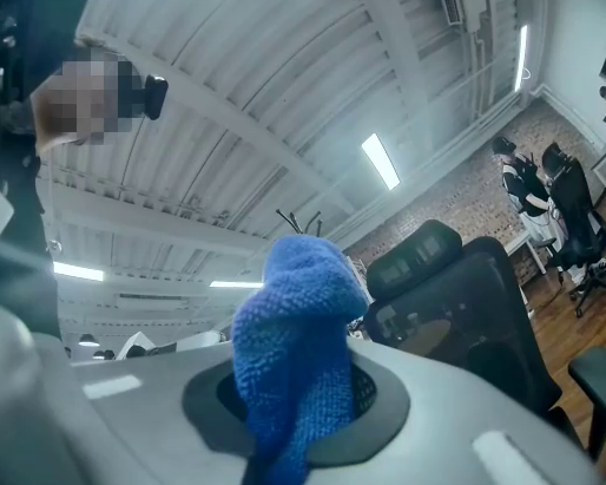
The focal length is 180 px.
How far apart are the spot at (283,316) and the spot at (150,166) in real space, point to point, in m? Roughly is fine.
2.2 m
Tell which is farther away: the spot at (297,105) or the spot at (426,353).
The spot at (297,105)
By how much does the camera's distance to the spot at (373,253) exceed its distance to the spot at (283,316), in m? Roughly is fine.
3.0 m
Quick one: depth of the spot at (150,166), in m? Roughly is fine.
1.4 m
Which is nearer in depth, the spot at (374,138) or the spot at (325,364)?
The spot at (325,364)
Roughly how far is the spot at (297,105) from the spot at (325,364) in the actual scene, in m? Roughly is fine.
2.0 m
